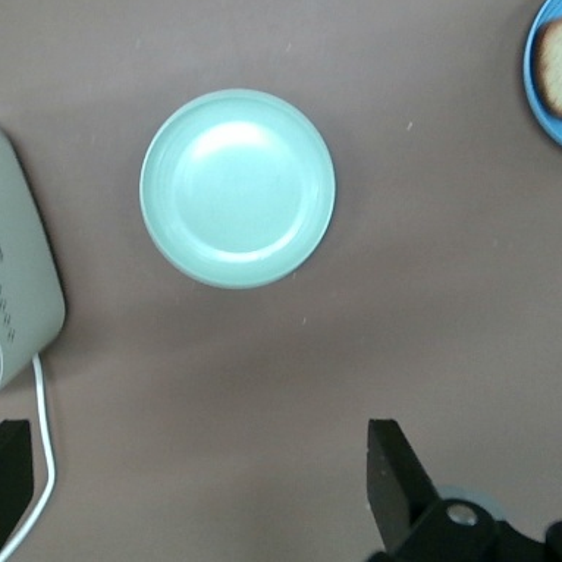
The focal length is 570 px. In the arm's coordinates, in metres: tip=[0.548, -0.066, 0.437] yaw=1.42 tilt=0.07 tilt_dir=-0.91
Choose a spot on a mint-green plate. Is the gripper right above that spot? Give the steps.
Mint-green plate: at (238, 172)
Spot straight below the gripper: (249, 215)
Offset right in the picture ~ -0.011 m
Offset up in the picture ~ 0.045 m
Picture right, in the arm's axes = (cos(yaw), sin(yaw)) = (cos(1.42), sin(1.42)) = (0.150, 0.989)
Picture up, in the arm's axes = (-sin(yaw), cos(yaw)) = (-0.989, 0.150)
Move = offset right * picture right + offset up * picture up = -0.011 * (0.150, 0.989) + 0.045 * (-0.989, 0.150) = (-0.046, -0.004) m
Goal = tip + move = (0.548, -0.066) + (-0.046, -0.004) = (0.502, -0.070) m
Distance to move = sqrt((-0.046)**2 + (-0.004)**2) = 0.046 m
Lined up (within 0.02 m)? 0.046 >= 0.02, so no
